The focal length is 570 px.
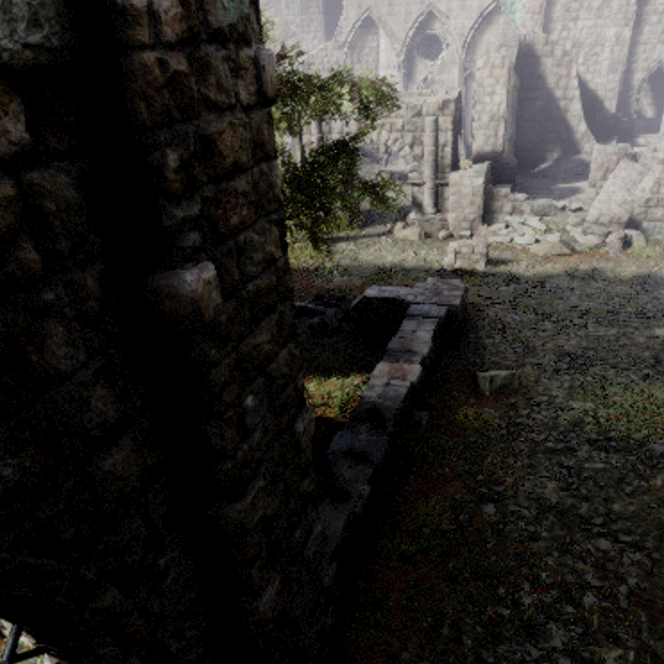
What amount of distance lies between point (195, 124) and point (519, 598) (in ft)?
21.8

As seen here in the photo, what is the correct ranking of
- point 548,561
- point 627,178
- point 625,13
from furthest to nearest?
1. point 625,13
2. point 627,178
3. point 548,561

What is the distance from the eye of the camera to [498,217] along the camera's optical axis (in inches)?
885

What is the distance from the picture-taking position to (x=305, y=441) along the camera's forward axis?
4.80 meters

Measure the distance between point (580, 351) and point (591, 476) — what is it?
15.5ft

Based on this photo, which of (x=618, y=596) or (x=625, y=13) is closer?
(x=618, y=596)

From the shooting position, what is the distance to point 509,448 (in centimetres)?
996

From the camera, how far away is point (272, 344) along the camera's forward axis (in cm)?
421

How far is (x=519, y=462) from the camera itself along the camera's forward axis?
9.61 m

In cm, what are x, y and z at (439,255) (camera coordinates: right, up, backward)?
(395, 268, -2103)

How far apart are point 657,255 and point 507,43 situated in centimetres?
1437

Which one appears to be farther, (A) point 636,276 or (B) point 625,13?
(B) point 625,13

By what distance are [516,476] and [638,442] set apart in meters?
2.43

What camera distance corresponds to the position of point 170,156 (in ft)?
9.78

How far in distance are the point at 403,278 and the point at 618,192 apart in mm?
9175

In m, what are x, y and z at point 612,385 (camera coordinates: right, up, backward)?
(5.85, -1.16, -11.60)

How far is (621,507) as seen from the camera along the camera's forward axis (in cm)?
838

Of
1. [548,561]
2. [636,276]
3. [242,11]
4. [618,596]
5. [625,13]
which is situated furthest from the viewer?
[625,13]

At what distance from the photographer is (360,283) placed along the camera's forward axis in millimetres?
18921

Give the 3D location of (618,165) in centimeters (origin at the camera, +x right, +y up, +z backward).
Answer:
(1141, 647, -2302)

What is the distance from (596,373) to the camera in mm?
12207

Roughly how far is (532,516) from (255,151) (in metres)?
7.01

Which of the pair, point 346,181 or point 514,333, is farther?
point 514,333
